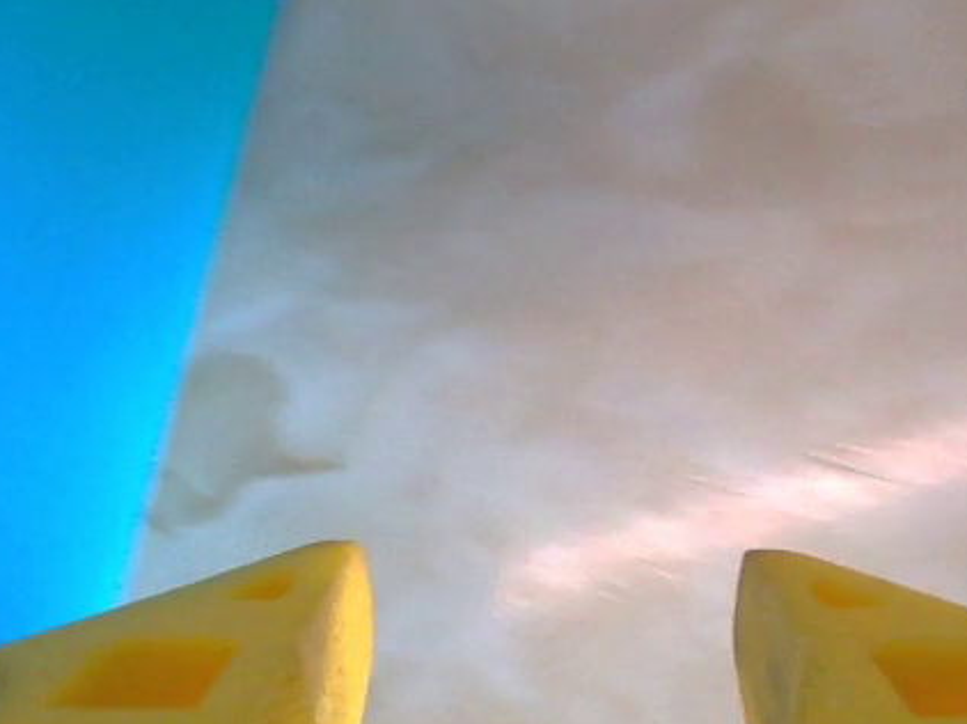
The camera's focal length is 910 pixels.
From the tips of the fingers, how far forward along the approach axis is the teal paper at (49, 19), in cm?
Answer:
7 centimetres.
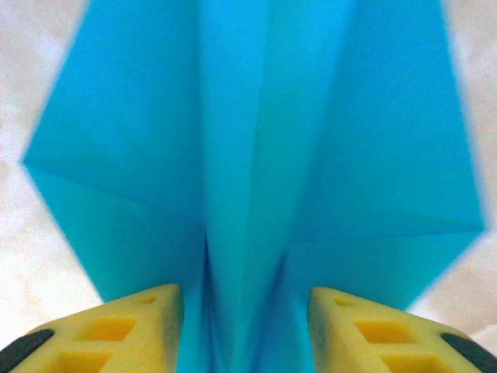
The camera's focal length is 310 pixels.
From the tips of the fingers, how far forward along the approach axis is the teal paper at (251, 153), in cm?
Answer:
2 centimetres.
